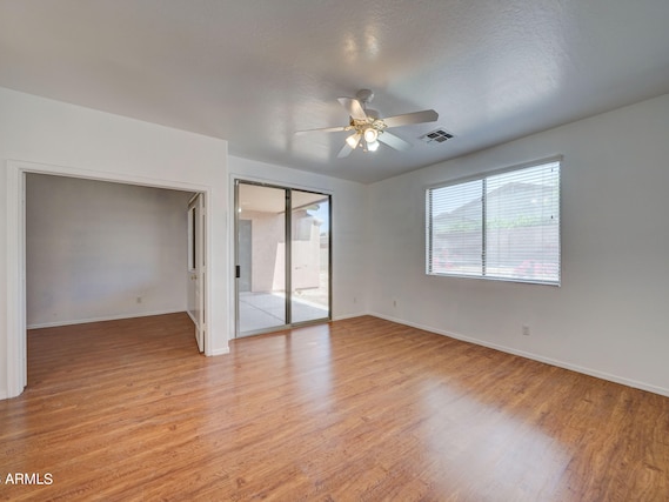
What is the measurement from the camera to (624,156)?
2622mm

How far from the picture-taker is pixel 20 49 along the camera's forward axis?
202cm

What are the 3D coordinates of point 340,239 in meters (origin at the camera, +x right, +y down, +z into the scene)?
(0.13, -0.23, 5.37)

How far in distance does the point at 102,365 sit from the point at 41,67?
295 centimetres

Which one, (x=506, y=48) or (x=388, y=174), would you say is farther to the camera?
(x=388, y=174)

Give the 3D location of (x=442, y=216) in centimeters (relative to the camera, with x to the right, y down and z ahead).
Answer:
(176, -55, 440)

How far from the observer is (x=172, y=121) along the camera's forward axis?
3.09 m

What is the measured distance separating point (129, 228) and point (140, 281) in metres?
1.06

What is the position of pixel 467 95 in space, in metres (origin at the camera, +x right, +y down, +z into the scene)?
(1.20, -1.39, 2.44)

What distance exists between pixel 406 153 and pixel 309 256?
2402mm

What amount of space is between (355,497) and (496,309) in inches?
119

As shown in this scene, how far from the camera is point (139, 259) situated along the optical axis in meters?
5.67

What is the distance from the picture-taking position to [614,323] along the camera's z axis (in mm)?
2688

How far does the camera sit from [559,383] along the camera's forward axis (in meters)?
2.68

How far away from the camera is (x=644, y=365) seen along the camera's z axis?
2.52 meters

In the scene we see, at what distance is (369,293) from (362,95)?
4067 millimetres

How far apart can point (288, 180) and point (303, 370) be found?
3.00 metres

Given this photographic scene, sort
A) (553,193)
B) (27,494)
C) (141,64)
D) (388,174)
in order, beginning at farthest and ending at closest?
1. (388,174)
2. (553,193)
3. (141,64)
4. (27,494)

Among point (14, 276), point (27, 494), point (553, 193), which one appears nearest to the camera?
point (27, 494)

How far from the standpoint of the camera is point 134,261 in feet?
18.4

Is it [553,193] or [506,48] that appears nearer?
[506,48]

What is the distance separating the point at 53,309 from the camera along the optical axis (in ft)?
16.3
